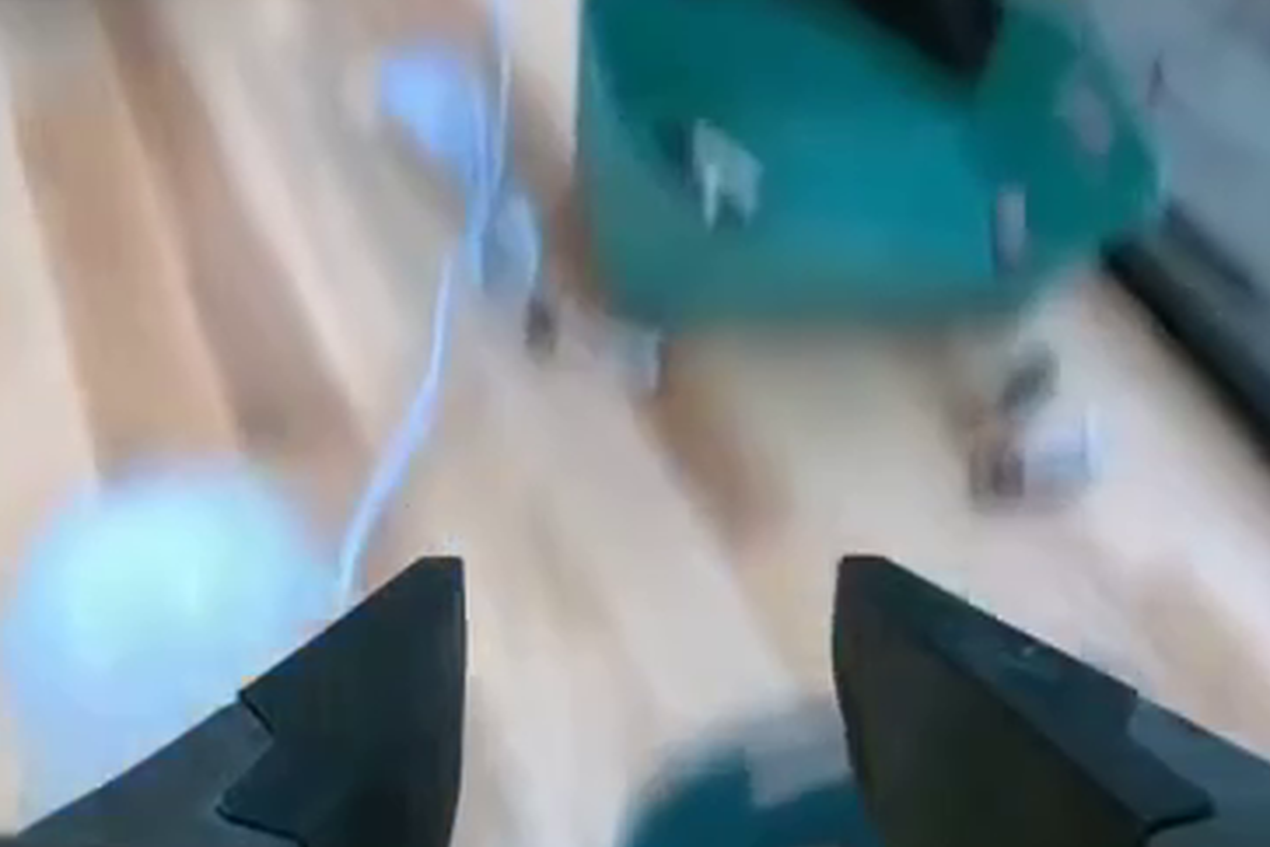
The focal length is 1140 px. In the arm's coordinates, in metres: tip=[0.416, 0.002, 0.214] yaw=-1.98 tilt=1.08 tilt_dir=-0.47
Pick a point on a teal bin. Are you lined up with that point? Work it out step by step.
Teal bin: pixel (946, 194)
Going straight down, the gripper lands: below the image
Offset right in the image ≈ 0.190 m
Offset up in the image ≈ 0.339 m
Image right, in the arm's axes = (cos(yaw), sin(yaw)) = (cos(-1.98), sin(-1.98)) = (-0.398, -0.917)
Image up, in the arm's axes = (-sin(yaw), cos(yaw)) = (0.917, -0.398)
Move = offset right · image right + offset up · image up = 0.190 · (-0.398, -0.917) + 0.339 · (0.917, -0.398) = (0.235, -0.309) m
New position = tip + move = (0.416, 0.002) + (0.235, -0.309) = (0.651, -0.307) m
Length of the move = √(0.235² + (-0.309)²) = 0.388 m
Lined up (within 0.02 m)? 0.388 ≥ 0.02, so no
